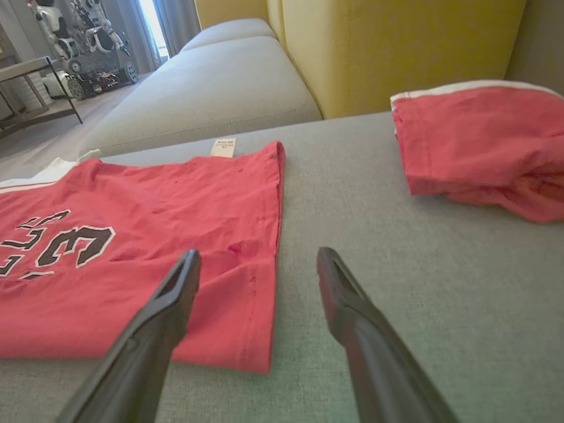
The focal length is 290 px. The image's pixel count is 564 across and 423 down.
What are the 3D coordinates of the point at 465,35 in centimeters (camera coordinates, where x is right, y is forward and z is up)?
(29.2, 50.0, 28.1)

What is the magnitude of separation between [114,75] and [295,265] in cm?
347.8

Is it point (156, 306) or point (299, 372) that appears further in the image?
point (299, 372)

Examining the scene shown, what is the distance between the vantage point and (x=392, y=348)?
67mm

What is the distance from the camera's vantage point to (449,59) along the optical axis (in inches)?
20.49

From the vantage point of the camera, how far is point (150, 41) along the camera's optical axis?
3.233m

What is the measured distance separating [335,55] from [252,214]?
0.422 m

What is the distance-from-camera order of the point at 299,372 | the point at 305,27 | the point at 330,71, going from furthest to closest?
the point at 305,27, the point at 330,71, the point at 299,372

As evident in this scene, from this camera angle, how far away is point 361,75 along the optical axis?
0.532 m

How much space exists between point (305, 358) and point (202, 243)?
0.368 ft

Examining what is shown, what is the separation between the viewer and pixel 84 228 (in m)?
0.252

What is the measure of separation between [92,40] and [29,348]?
3.618m

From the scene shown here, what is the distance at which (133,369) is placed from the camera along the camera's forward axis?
5.9 centimetres

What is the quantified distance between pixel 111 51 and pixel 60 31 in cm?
59.7

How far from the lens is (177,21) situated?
10.417 ft

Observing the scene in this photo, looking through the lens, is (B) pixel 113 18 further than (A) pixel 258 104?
Yes

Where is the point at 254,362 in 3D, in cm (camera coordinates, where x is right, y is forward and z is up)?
(-1.4, 14.0, -7.6)

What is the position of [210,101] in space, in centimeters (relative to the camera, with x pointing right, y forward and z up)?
(-15.8, 64.5, 24.2)

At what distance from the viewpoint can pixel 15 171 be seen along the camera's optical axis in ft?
4.899

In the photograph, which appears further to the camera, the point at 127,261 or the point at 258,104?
the point at 258,104

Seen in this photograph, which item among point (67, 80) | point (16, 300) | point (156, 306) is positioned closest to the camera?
point (156, 306)

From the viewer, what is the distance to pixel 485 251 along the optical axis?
196mm

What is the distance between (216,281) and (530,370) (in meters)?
0.166
